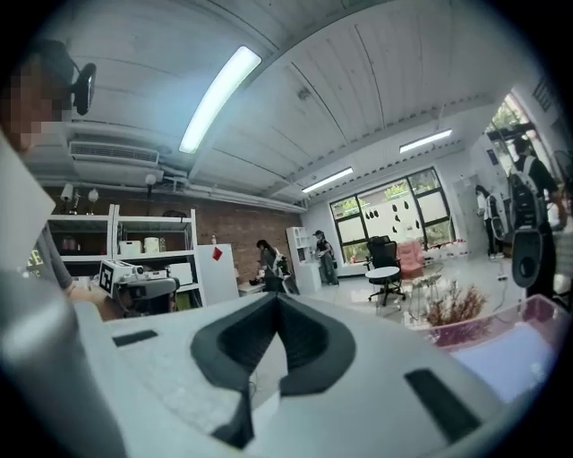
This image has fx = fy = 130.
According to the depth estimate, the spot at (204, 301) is 1.45 metres from the camera.
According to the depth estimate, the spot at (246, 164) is 2.30 metres from the camera.
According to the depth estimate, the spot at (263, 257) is 2.34 metres from the camera.
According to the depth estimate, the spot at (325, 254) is 3.84 metres from the camera.
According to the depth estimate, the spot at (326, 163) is 2.44 metres from the camera.
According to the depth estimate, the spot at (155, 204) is 1.76 metres from the camera.
